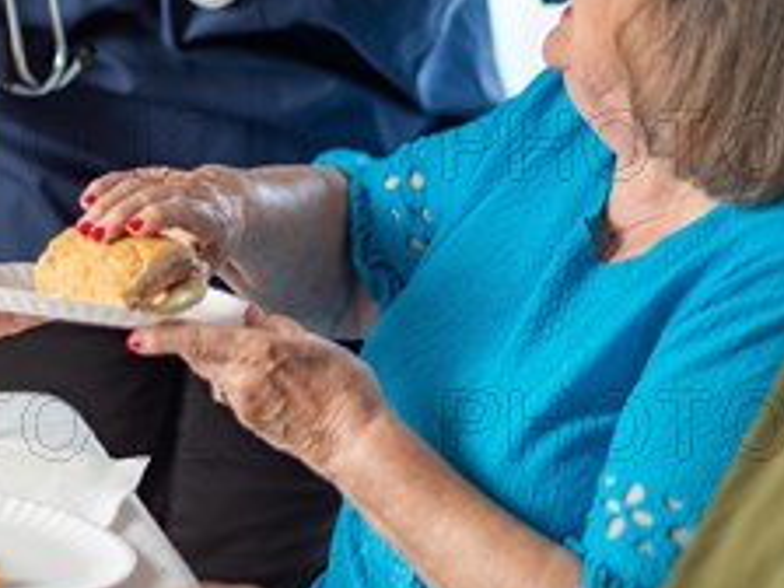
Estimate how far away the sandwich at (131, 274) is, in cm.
217.2
